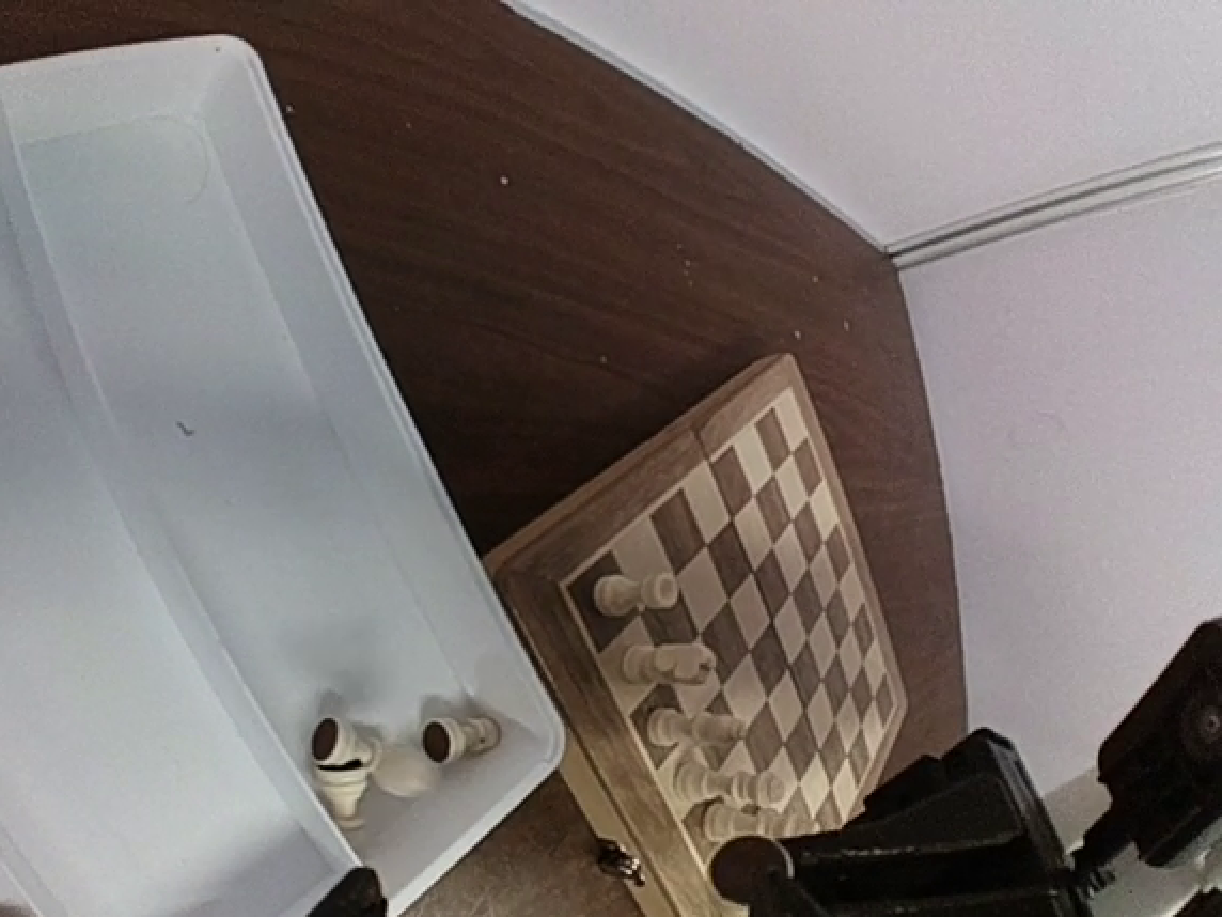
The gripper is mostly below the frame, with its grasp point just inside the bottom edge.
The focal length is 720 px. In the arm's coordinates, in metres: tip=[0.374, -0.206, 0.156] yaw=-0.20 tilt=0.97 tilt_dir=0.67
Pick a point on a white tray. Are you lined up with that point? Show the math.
White tray: at (161, 535)
Where the gripper would land if it went straight down: (246, 794)
Offset right in the picture ≈ -0.034 m
Offset up in the picture ≈ 0.076 m
Picture right, in the arm's axes = (cos(yaw), sin(yaw)) = (cos(-0.20), sin(-0.20)) = (0.980, -0.199)
Picture up, in the arm's axes = (-sin(yaw), cos(yaw)) = (0.199, 0.980)
Move = offset right · picture right + offset up · picture up = -0.034 · (0.980, -0.199) + 0.076 · (0.199, 0.980) = (-0.018, 0.081) m
Goal = tip + move = (0.374, -0.206) + (-0.018, 0.081) = (0.356, -0.125) m
Length of the move = √((-0.018)² + 0.081²) = 0.083 m
Lined up (within 0.02 m)? 0.083 ≥ 0.02, so no
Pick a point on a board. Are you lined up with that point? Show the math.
Board: at (729, 503)
Where the gripper would land if it went straight down: (246, 794)
Offset right in the picture ≈ 0.222 m
Offset up in the picture ≈ 0.134 m
Picture right, in the arm's axes = (cos(yaw), sin(yaw)) = (cos(-0.20), sin(-0.20)) = (0.980, -0.199)
Picture up, in the arm's axes = (-sin(yaw), cos(yaw)) = (0.199, 0.980)
Move = offset right · picture right + offset up · picture up = 0.222 · (0.980, -0.199) + 0.134 · (0.199, 0.980) = (0.244, 0.087) m
Goal = tip + move = (0.374, -0.206) + (0.244, 0.087) = (0.618, -0.119) m
Length of the move = √(0.244² + 0.087²) = 0.259 m
Lined up (within 0.02 m)? 0.259 ≥ 0.02, so no
